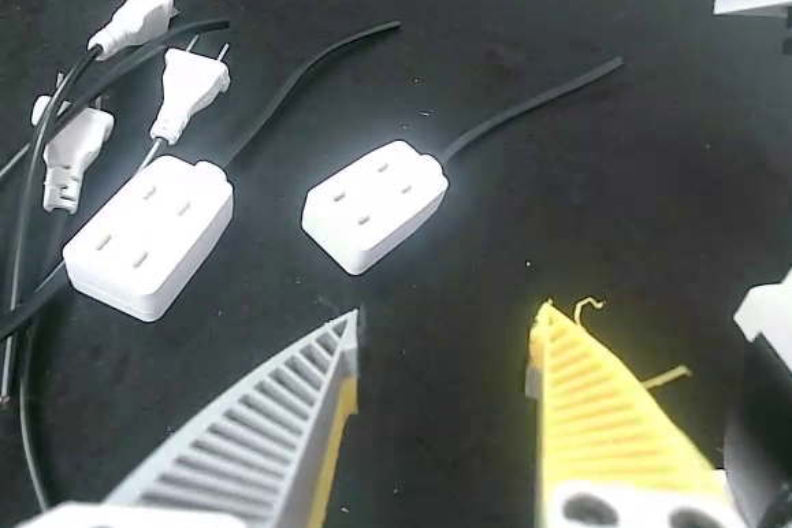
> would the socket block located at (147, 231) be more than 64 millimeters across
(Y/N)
N
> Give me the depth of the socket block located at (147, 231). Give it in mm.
186 millimeters
